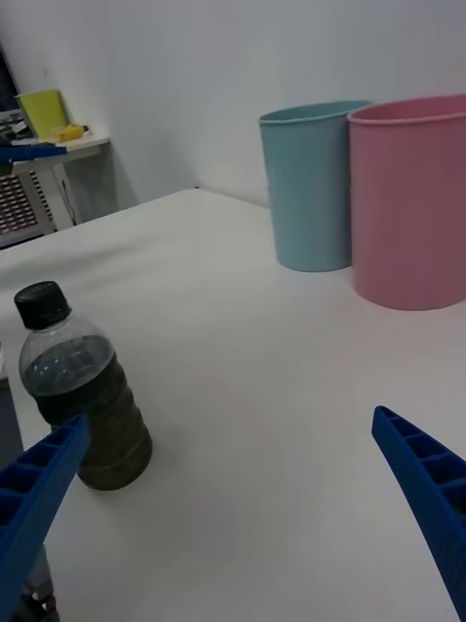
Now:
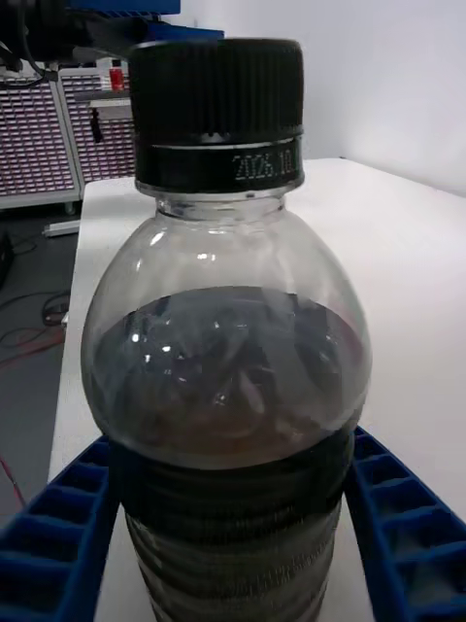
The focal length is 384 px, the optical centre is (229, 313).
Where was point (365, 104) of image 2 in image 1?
[199, 146]
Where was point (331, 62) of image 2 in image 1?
[167, 114]
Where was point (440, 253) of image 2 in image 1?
[248, 262]
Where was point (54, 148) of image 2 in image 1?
out of view
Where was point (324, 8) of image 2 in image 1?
[150, 74]
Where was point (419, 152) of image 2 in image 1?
[242, 180]
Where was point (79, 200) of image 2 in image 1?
out of view
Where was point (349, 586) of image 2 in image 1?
[173, 444]
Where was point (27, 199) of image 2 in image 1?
out of view
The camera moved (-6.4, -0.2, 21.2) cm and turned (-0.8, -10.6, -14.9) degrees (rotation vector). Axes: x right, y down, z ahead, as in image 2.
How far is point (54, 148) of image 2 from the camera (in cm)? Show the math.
Match in image 1: out of view, so can't triangulate
Depth ≈ 308.5 cm
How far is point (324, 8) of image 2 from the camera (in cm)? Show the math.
Match in image 1: (150, 74)
Lens distortion: too large to triangulate
Depth ≈ 90.3 cm
